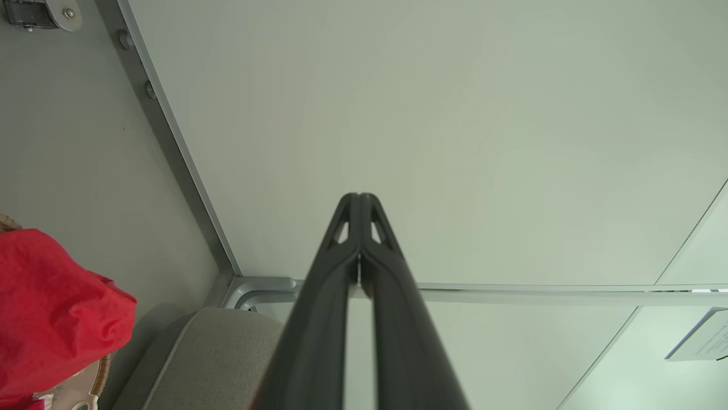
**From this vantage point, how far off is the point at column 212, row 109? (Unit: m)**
0.589 meters

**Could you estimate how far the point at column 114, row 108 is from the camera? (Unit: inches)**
21.6 inches

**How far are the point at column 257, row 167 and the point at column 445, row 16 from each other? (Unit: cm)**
46.0 centimeters

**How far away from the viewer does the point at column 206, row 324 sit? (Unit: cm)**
64.9 centimeters

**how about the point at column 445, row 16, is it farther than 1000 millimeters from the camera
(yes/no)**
no

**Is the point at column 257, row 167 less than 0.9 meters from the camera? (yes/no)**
yes

